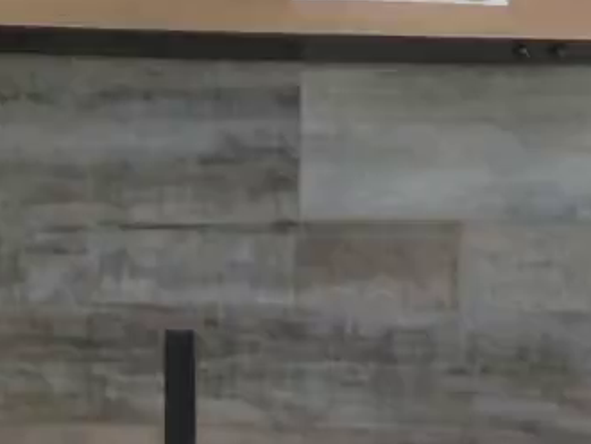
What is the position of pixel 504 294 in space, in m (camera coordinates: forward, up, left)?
(0.635, -0.043, -0.124)

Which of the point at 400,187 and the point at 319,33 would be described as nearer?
the point at 319,33

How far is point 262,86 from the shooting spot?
2.195ft

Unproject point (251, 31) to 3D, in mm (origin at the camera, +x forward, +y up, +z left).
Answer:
(600, 106, 24)

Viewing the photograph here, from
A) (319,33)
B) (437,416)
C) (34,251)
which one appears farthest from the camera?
(34,251)

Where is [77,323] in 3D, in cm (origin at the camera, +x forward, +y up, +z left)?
(67.5, -6.2, 13.2)

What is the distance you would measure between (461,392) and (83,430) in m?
0.23

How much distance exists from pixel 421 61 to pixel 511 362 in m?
0.19

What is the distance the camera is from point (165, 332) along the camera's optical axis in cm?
66.6

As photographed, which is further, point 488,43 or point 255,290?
point 255,290

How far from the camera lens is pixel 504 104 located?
2.116 ft

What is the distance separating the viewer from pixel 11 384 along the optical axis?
679 millimetres

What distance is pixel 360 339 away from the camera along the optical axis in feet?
2.12

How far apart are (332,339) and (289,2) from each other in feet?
0.66

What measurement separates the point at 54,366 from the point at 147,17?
0.22 m

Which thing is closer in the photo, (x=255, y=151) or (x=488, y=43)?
(x=488, y=43)

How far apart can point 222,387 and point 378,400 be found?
0.09 metres

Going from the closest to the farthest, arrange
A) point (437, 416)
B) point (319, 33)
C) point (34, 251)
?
point (319, 33) → point (437, 416) → point (34, 251)

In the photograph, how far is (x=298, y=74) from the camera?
666mm

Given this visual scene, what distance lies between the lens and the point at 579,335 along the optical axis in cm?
62.6

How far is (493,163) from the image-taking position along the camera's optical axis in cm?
64.3

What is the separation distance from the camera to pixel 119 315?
67.1 centimetres

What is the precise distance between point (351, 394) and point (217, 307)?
97mm
